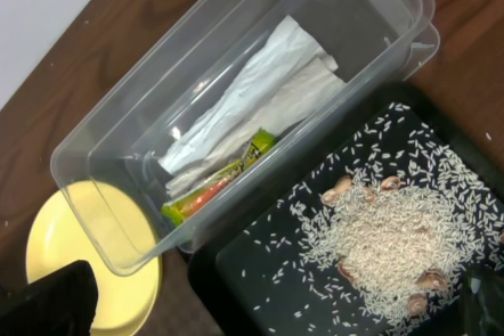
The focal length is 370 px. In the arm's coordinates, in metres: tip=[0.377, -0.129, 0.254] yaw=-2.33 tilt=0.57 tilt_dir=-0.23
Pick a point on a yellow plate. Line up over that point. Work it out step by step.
Yellow plate: pixel (61, 245)
Spot straight below the gripper: (362, 214)
Gap right in the picture ≈ -0.356 m
Gap up in the picture ≈ -0.049 m
Picture right, in the arm's axes = (cos(yaw), sin(yaw)) = (cos(-2.33), sin(-2.33)) = (-0.688, -0.725)
Picture up, in the arm's axes = (-sin(yaw), cos(yaw)) = (0.725, -0.688)
Move = gap right × picture right + gap up × picture up = -0.356 × (-0.688, -0.725) + (-0.049) × (0.725, -0.688) = (0.209, 0.292) m
New position = tip + move = (0.377, -0.129) + (0.209, 0.292) = (0.586, 0.163) m
Length of the move = √(0.209² + 0.292²) = 0.359 m
Lined up before moving (within 0.02 m)? 0.359 ≥ 0.02, so no
